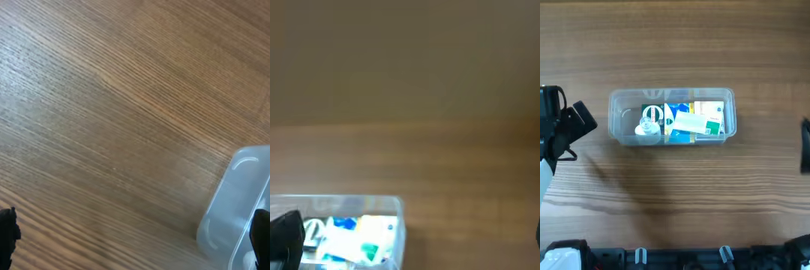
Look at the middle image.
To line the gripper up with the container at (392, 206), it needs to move 7 centimeters left.
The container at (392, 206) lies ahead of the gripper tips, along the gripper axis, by 30 centimeters.
